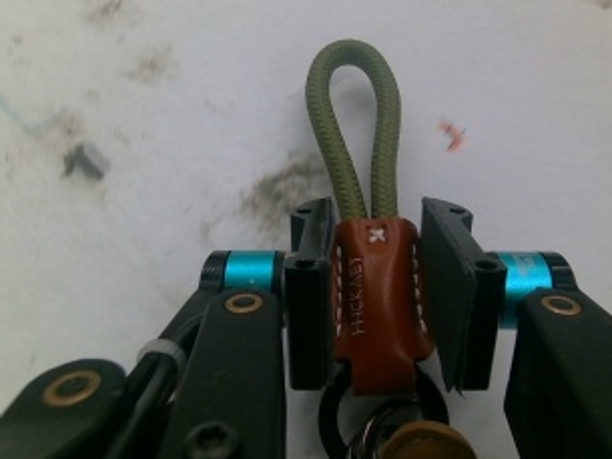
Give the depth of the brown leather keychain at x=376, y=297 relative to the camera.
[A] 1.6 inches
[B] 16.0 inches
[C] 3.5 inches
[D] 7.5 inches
[C]

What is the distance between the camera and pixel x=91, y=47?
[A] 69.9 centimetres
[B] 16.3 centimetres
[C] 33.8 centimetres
[B]

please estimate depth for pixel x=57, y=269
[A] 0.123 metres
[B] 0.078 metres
[A]

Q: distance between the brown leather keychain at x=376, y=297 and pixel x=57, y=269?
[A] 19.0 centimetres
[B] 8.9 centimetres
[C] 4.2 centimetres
[B]

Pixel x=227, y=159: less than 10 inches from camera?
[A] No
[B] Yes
[B]

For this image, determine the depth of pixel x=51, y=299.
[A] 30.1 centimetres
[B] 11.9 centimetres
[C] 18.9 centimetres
[B]

